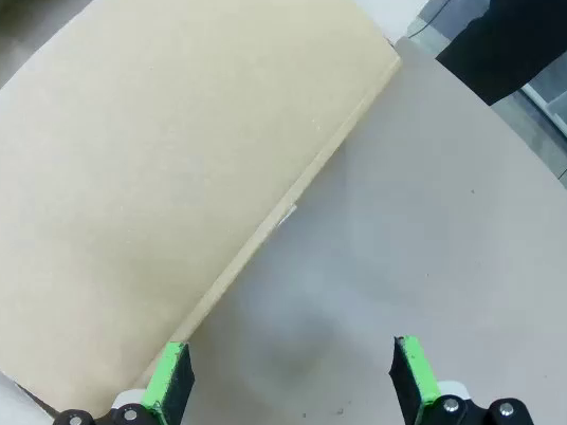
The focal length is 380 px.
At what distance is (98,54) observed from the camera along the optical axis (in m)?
0.127

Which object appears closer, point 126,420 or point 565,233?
point 126,420

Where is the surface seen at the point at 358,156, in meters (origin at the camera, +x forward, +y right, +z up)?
(0.288, 0.057, 0.043)

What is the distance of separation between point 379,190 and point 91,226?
21.3 cm

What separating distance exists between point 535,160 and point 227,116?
325 millimetres

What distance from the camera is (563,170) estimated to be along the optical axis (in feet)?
4.750

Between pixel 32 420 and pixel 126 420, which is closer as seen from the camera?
pixel 126 420

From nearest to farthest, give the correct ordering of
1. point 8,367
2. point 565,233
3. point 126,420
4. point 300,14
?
point 126,420 → point 8,367 → point 300,14 → point 565,233

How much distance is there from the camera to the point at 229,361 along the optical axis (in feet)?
0.786

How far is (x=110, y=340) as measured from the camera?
0.131m

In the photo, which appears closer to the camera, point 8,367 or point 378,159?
point 8,367

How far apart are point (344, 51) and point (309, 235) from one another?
0.442 feet

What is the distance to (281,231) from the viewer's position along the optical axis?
26.5 cm

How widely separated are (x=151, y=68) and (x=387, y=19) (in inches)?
5.01

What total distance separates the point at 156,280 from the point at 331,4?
0.151 metres

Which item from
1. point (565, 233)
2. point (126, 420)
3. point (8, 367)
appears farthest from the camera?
point (565, 233)

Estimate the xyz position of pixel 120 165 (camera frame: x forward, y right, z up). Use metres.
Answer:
(0.132, -0.060, 0.018)

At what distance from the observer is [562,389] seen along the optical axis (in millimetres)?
274

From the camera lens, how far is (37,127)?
0.388 ft

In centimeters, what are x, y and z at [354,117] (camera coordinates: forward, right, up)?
(17.6, 3.4, 4.5)

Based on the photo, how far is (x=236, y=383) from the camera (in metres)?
0.237

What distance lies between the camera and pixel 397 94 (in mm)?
308

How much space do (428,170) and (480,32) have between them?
691 mm
